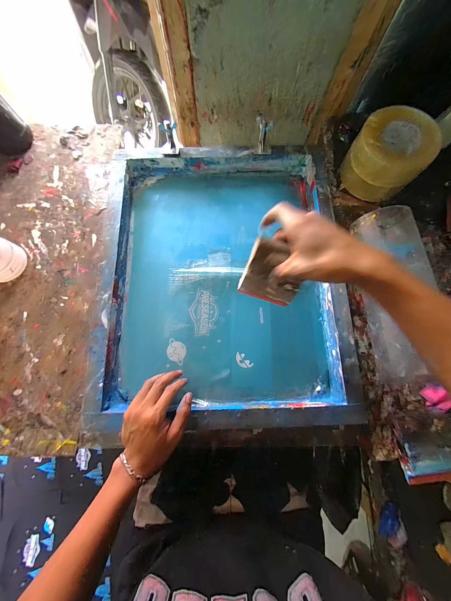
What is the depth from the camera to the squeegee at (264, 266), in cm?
31.6
